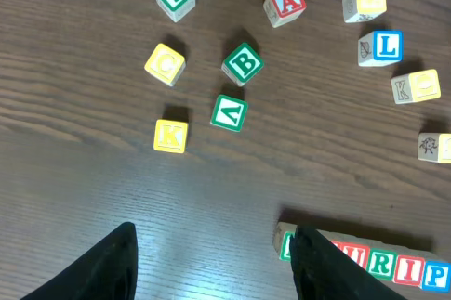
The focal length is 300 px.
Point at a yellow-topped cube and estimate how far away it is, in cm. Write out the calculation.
Location: (165, 64)
Edges: (151, 56), (181, 73)
Size in the image = √((181 − 151)² + (73 − 56)²) = 34 px
Actual size ≈ 3.3 cm
Depth = focal length × actual size / size in the image = 300 × 3.3 / 34 = 29.1 cm
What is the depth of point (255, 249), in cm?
33.2
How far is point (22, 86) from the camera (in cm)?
31.7
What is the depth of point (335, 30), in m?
0.328
